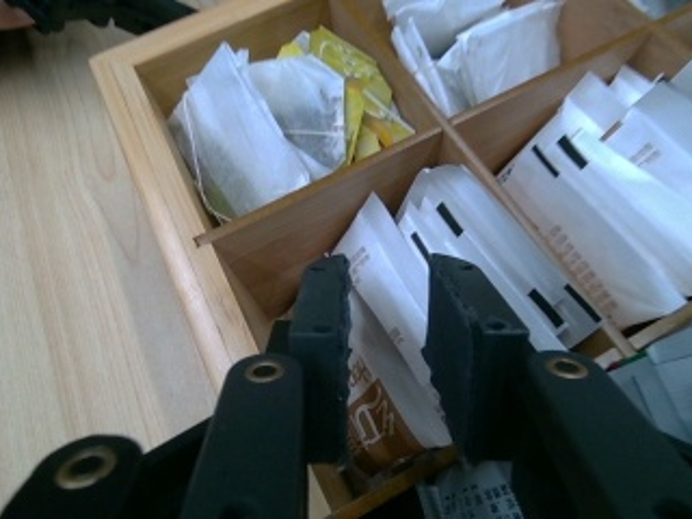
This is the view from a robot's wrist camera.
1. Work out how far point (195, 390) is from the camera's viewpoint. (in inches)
6.9
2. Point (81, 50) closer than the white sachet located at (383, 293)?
no
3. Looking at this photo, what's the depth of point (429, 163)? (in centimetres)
12.9
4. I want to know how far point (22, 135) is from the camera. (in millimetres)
234
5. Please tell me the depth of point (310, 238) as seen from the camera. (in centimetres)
13.6
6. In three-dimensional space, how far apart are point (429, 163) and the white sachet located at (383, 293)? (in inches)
1.5
